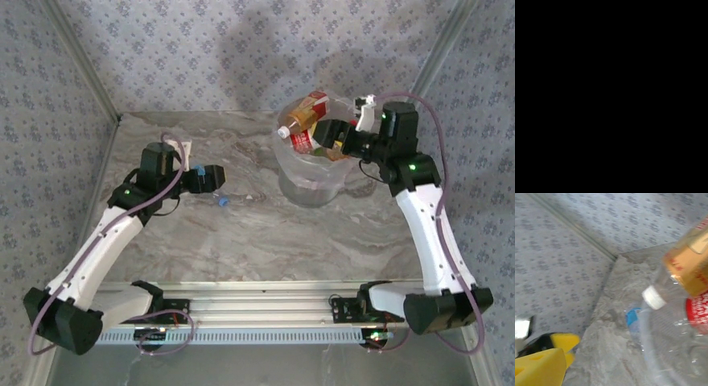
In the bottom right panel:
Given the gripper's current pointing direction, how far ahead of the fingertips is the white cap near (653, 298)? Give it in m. 0.118 m
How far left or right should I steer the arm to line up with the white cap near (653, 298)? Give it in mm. Right by 19 mm
